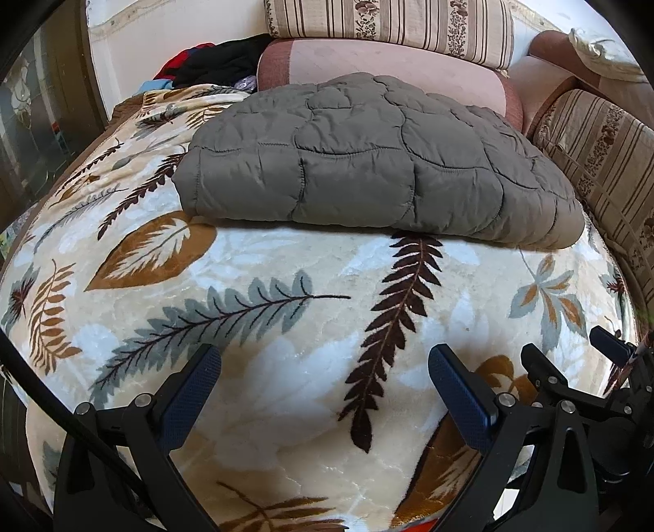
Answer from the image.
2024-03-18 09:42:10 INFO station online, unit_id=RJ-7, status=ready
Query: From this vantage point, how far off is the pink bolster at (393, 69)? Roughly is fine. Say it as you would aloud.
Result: forty-eight centimetres
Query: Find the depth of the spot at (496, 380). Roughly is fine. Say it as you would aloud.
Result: sixteen centimetres
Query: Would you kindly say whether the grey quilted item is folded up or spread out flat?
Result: Folded up
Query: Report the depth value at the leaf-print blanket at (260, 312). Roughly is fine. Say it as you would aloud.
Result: twenty centimetres
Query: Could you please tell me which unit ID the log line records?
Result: RJ-7
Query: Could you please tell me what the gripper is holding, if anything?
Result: Nothing
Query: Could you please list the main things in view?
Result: A leaf-print cover, a grey quilted bundle, striped and pink cushions, a small pile of dark and red cloth, and black gripper jaws.
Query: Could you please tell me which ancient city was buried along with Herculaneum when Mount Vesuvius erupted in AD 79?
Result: Pompeii
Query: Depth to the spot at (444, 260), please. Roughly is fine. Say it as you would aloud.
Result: twenty-four centimetres
